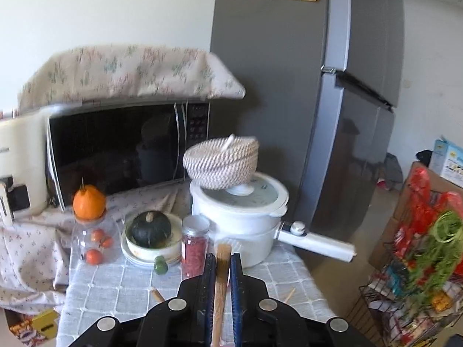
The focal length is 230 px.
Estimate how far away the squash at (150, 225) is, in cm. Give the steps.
True size ≈ 8.9 cm
Opposite edges: (150, 210), (150, 248)
Size in pixels = 248 - 210 = 38 px
Distance = focal length · true size / size in pixels = 230 · 8.9 / 38 = 53.9 cm
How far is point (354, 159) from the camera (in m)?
0.69
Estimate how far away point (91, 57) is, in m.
0.36
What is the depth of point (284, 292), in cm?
49.6
